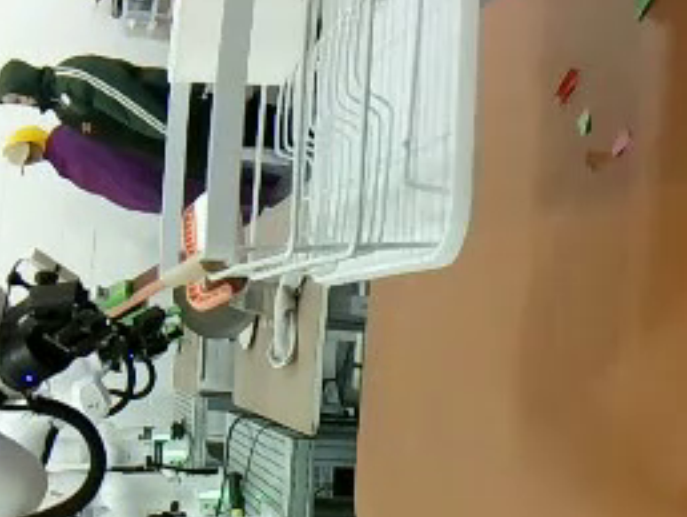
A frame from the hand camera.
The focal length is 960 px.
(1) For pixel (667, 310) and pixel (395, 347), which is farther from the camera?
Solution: pixel (395, 347)
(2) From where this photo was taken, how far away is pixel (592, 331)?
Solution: roughly 75.3 centimeters
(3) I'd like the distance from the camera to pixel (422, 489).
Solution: roughly 108.4 centimeters
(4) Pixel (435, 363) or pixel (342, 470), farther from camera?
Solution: pixel (342, 470)
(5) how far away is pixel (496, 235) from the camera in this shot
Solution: roughly 97.7 centimeters
